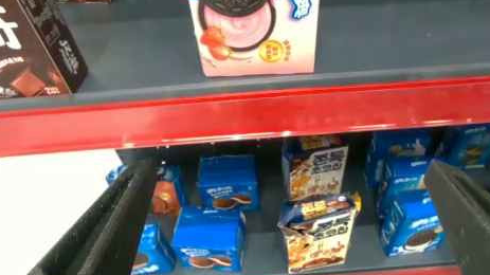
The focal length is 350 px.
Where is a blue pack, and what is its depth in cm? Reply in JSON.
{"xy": [207, 240], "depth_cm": 55.3}
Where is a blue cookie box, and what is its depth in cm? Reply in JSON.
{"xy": [413, 218], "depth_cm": 53.0}
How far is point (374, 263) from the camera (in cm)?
60.7
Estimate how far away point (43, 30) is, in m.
0.25
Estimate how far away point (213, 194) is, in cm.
63.8
